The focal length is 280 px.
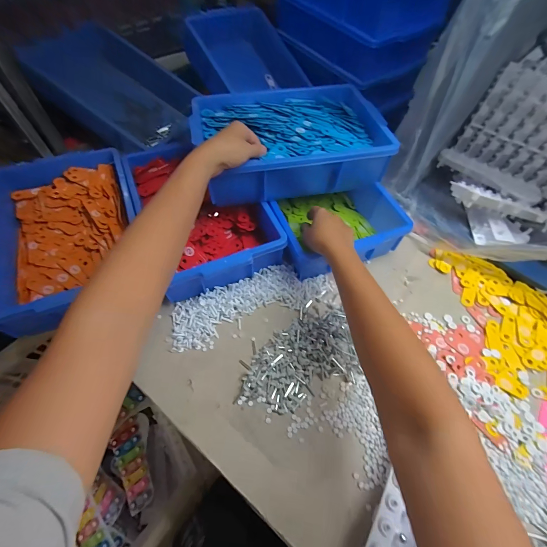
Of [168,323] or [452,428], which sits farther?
[168,323]

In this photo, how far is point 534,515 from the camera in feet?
1.260

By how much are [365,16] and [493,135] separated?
404 millimetres

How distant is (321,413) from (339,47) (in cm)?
84.1

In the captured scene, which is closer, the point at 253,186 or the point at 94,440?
the point at 94,440

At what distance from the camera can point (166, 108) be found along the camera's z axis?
0.830 m

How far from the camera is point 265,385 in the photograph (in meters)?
0.456

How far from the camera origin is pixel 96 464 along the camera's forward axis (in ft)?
0.716

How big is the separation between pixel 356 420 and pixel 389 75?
76.7cm

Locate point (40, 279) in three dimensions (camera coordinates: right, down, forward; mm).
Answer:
(-438, 12, 521)

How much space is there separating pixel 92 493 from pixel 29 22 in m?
1.303

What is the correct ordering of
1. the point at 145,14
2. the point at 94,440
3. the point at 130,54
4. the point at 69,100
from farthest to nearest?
the point at 145,14
the point at 130,54
the point at 69,100
the point at 94,440

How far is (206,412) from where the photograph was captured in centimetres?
43.4

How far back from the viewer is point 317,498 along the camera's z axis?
0.384 metres

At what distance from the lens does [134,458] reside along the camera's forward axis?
2.541ft

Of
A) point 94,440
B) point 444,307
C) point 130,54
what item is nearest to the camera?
point 94,440

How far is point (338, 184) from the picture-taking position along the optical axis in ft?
1.837

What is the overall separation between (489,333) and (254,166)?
53.7 centimetres

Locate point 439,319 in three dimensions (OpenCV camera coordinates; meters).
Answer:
(0.326, 0.091, 0.546)

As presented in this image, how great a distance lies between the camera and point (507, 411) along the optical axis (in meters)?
0.449

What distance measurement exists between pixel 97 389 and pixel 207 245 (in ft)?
1.276

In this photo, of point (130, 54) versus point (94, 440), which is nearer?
point (94, 440)

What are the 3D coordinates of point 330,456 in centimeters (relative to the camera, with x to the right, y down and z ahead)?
(8.5, 27.1, 41.1)
